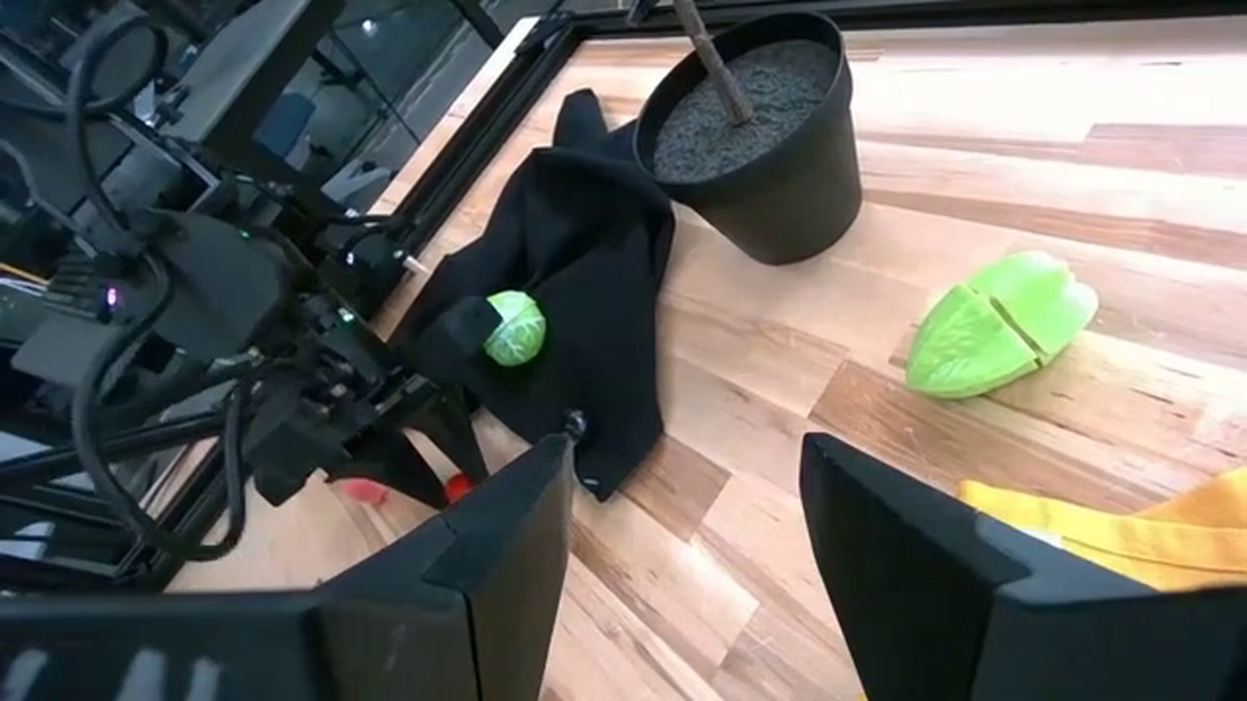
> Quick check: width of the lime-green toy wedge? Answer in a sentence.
To grasp the lime-green toy wedge, the gripper must open about 1.8 in.
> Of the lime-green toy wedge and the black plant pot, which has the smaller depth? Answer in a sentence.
Comparing how far the lime-green toy wedge and the black plant pot are from the camera, the nearer is the lime-green toy wedge.
